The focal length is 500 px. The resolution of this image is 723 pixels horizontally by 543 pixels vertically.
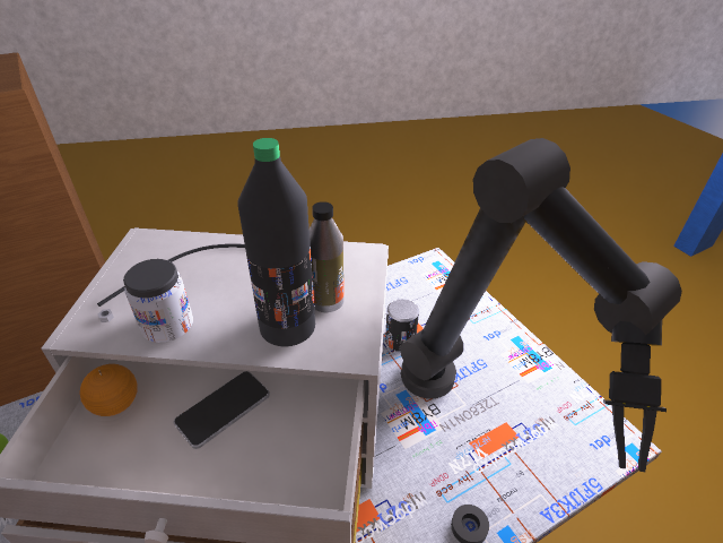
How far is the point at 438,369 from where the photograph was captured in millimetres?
1036

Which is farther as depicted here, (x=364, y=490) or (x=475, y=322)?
(x=475, y=322)

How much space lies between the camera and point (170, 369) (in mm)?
858

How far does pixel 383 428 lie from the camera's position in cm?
104.0

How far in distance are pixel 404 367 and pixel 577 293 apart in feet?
6.326

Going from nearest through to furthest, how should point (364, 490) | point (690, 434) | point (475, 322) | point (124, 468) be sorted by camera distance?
point (124, 468), point (364, 490), point (475, 322), point (690, 434)

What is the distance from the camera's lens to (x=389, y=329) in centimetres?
116.6

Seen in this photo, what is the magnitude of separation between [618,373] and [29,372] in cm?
197.1

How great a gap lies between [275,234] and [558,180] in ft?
1.293

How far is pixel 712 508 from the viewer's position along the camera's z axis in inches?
72.62

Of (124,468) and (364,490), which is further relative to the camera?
(364,490)

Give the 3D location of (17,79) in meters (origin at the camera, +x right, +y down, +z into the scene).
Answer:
(-0.964, -0.537, 1.407)

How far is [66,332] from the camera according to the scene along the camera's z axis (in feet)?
2.554

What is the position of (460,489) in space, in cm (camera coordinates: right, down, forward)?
(18.6, 40.9, 94.4)

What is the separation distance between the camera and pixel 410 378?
1094 mm

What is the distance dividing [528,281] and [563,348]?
49.2 cm

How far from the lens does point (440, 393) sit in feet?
3.554

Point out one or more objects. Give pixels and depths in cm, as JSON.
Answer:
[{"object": "can", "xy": [400, 322], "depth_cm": 112.9}, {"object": "phone", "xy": [220, 410], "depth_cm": 78.9}, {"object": "jar", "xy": [158, 300], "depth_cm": 70.7}, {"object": "bottle", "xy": [327, 259], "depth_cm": 74.6}]
